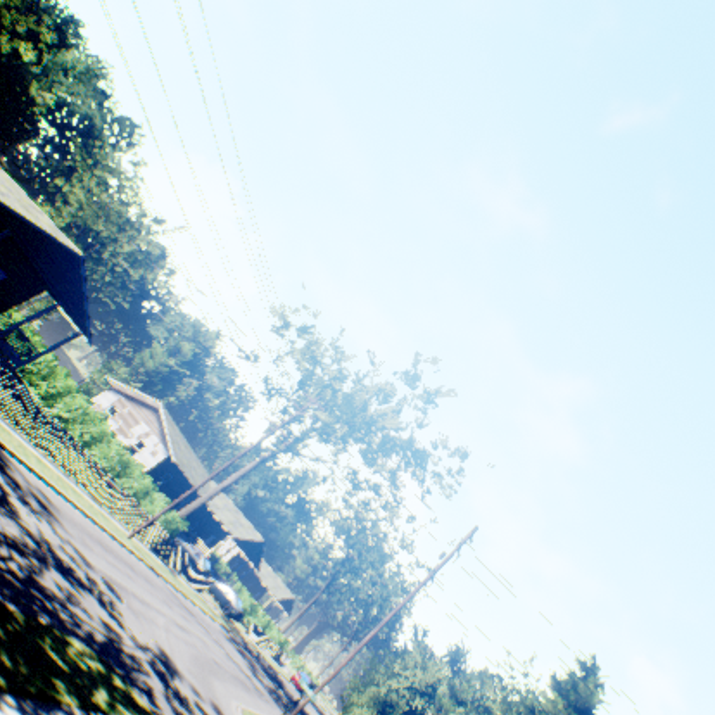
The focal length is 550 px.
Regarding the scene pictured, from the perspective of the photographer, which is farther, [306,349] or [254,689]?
[306,349]

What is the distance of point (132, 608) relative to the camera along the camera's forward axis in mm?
18046

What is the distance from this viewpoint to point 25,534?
13.9 meters

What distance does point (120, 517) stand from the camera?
3053cm

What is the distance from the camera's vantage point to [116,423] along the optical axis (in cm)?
5329

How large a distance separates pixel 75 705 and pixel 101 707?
0.99m

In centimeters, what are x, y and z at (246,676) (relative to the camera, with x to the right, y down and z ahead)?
(-585, 1756, 3055)

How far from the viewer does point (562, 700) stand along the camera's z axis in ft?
132

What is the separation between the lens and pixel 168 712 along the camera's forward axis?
13.2 meters

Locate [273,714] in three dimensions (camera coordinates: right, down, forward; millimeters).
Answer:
(-4227, 19039, 29313)

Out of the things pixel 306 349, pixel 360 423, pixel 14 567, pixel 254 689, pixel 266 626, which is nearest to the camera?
pixel 14 567

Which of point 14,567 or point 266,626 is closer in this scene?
point 14,567

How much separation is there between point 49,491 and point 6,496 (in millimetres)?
5882

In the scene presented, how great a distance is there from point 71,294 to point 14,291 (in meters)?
5.74

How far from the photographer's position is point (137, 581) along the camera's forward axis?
22.5 metres

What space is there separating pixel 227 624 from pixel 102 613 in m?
30.3

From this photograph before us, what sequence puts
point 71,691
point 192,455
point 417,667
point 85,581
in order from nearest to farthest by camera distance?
point 71,691
point 85,581
point 417,667
point 192,455

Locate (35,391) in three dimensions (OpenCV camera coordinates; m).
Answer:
(-21.66, 2.52, 41.38)

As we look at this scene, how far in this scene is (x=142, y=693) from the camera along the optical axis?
12607 millimetres

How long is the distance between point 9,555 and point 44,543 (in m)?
3.03

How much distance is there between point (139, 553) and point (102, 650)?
1637cm

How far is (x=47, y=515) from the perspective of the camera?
57.1 feet

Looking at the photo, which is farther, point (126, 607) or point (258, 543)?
point (258, 543)
